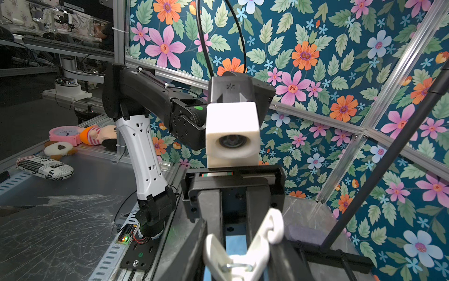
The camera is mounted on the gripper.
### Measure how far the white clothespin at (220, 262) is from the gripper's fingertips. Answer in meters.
0.02

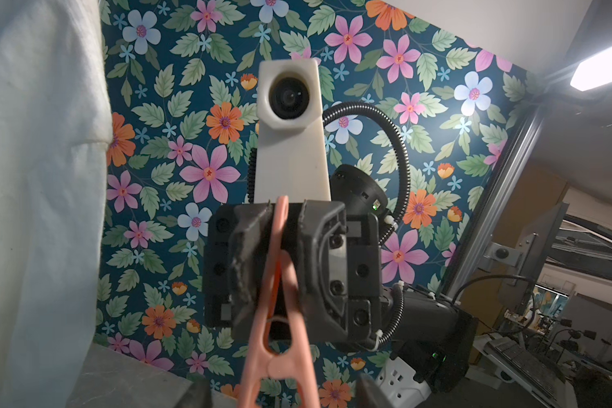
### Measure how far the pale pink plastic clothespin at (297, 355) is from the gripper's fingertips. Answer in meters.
0.01

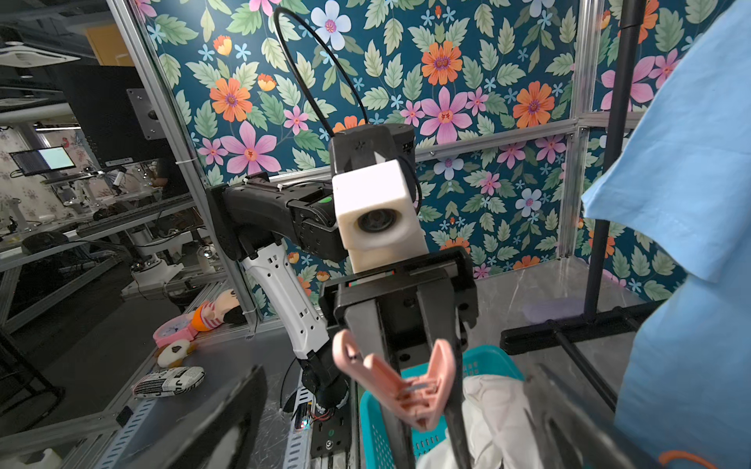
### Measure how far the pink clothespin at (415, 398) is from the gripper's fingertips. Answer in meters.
0.02

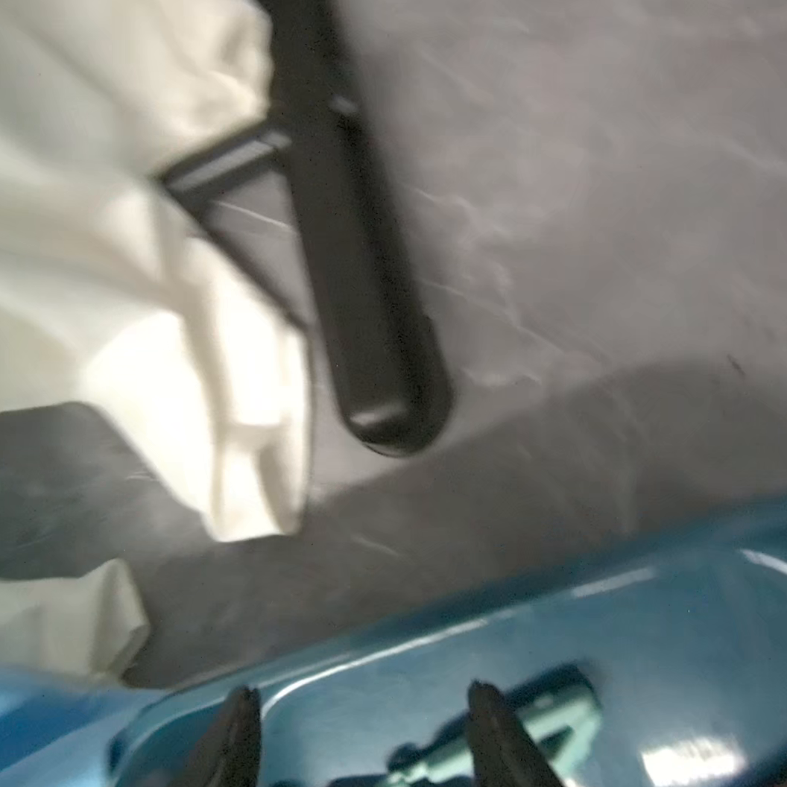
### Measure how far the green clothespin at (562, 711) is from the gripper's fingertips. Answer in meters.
0.10

